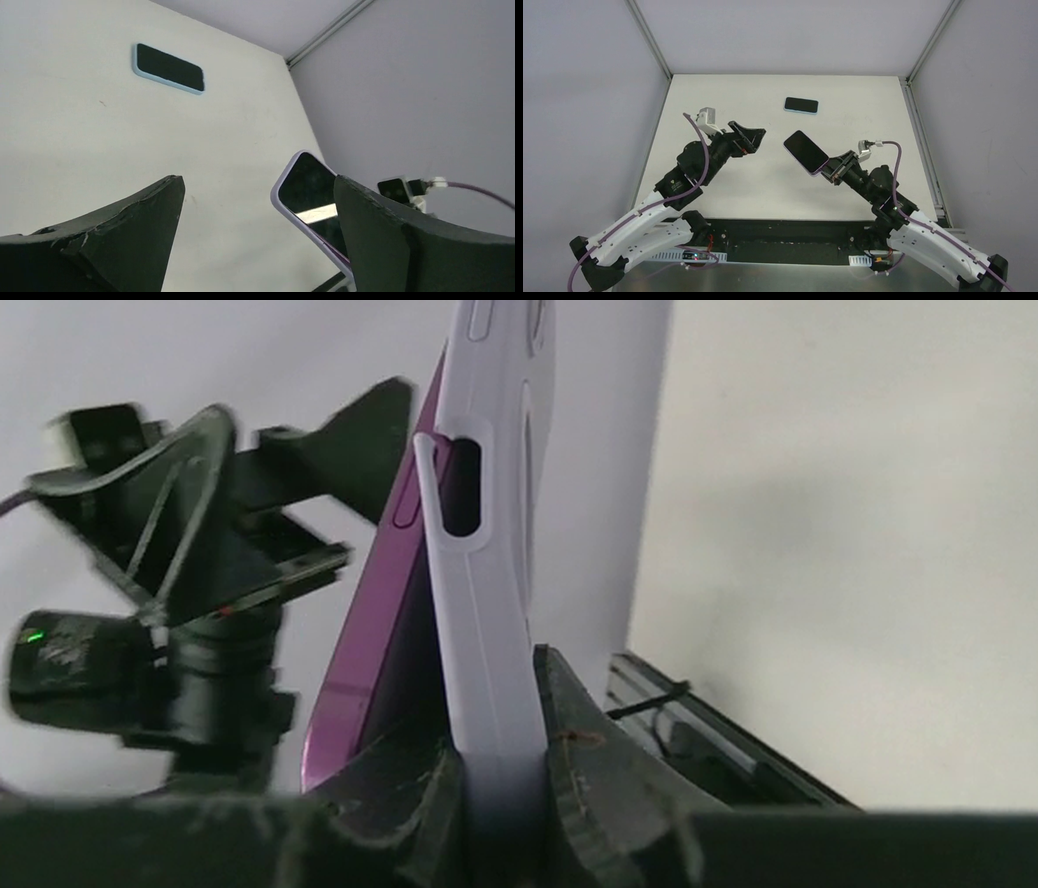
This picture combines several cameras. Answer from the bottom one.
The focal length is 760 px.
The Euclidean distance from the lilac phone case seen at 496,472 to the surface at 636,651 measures 69 cm.
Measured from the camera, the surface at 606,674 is 87 cm away.
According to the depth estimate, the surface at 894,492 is 40 cm from the camera.
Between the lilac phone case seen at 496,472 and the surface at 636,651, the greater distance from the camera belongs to the surface at 636,651.
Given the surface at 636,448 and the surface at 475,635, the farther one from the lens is the surface at 636,448.
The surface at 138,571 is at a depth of 29 cm.
